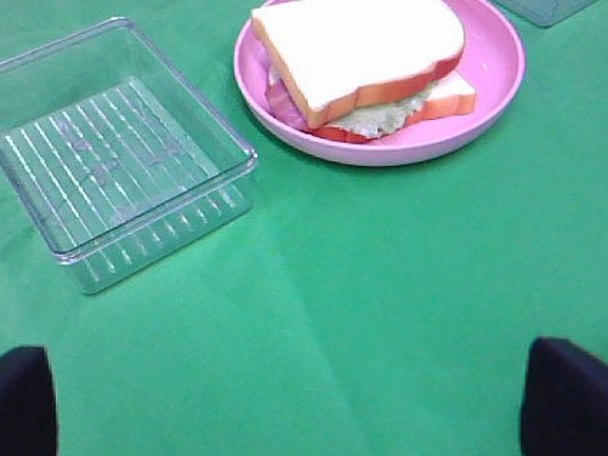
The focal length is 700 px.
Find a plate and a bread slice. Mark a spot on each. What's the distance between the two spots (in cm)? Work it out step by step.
Plate: pixel (491, 66), depth: about 53.1 cm
Bread slice: pixel (366, 45), depth: about 48.8 cm
Difference in the image plane: about 9.8 cm
Depth difference = 53.1 - 48.8 = 4.3 cm
Total distance = sqrt(difference in the image plane^2 + depth difference^2) = sqrt(9.8^2 + 4.3^2) = 10.7 cm
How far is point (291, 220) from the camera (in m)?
0.459
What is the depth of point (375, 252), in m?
0.440
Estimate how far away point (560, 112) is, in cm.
51.4
